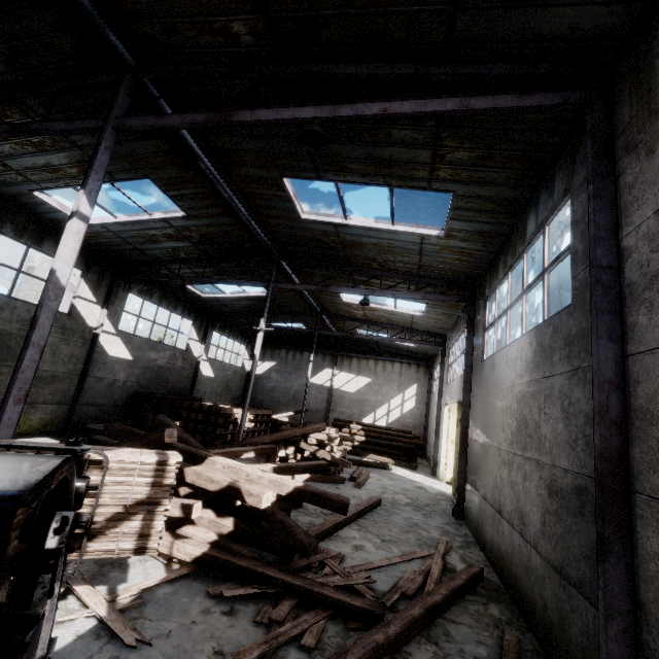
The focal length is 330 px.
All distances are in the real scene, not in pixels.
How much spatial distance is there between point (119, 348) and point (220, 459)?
12753 millimetres

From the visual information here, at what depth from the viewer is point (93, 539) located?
321cm

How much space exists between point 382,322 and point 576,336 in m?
16.0

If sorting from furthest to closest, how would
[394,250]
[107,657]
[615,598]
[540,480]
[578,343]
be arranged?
[394,250] > [540,480] > [578,343] > [107,657] > [615,598]

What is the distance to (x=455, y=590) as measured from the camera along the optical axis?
5.49m

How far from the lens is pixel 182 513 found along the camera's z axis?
5527mm

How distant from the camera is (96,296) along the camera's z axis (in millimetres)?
14852

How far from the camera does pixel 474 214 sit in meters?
8.24

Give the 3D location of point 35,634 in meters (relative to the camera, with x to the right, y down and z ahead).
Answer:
(-1.95, 2.02, 2.18)

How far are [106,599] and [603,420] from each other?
622 centimetres

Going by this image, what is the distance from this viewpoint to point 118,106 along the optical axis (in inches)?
245

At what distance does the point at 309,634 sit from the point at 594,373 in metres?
4.64

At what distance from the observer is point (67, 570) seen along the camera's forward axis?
2.89 metres

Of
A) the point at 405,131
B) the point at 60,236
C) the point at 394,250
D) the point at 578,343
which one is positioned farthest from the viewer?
the point at 60,236

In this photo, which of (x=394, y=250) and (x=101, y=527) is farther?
(x=394, y=250)

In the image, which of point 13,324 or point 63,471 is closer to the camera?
point 63,471

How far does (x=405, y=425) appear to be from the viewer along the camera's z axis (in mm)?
26234

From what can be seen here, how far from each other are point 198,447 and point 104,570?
2.73 m

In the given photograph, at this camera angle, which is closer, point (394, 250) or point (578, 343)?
point (578, 343)

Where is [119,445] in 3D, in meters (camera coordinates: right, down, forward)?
(-4.17, 2.30, 6.55)

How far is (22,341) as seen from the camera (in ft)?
39.9

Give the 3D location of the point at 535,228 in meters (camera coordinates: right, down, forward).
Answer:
(4.13, -2.03, 6.59)

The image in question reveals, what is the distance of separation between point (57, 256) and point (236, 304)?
15801mm
